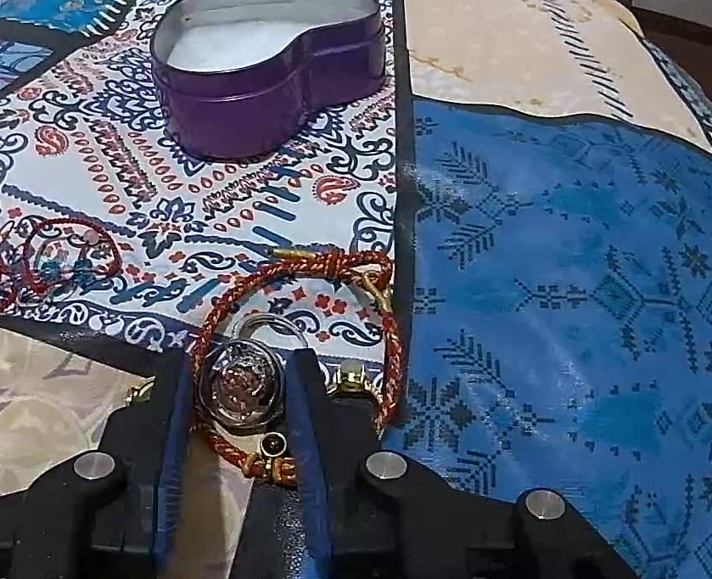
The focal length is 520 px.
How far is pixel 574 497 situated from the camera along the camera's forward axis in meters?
0.119

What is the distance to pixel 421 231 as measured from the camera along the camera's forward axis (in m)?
0.167

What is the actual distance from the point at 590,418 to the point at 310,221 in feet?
0.340

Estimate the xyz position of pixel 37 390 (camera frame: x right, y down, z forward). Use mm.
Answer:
(-79, 28, 113)

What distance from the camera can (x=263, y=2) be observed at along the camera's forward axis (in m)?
0.221

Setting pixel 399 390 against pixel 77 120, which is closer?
pixel 399 390

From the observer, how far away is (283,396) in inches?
4.95

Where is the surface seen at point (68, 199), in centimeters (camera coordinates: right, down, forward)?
(-9.4, -2.9, 15.3)

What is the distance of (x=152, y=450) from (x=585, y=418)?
4.24 inches

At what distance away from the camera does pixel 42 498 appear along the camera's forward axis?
6.2cm

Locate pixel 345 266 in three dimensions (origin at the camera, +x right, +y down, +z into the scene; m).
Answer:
(-0.003, -0.007, 0.153)

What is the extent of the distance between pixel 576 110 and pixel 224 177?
0.155m

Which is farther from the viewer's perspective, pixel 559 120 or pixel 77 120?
pixel 559 120

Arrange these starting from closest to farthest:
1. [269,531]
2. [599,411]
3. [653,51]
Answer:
[269,531], [599,411], [653,51]

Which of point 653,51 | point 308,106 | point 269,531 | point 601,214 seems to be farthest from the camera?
point 653,51

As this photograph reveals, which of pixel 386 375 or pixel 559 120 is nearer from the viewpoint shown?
pixel 386 375

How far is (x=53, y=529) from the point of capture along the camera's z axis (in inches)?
2.26

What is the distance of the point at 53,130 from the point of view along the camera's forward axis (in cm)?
16.6

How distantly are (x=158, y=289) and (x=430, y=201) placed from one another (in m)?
0.093

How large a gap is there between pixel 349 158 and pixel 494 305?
0.078m

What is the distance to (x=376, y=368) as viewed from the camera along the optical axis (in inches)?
5.45

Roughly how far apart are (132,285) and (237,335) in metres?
0.035

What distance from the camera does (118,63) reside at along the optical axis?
213 mm
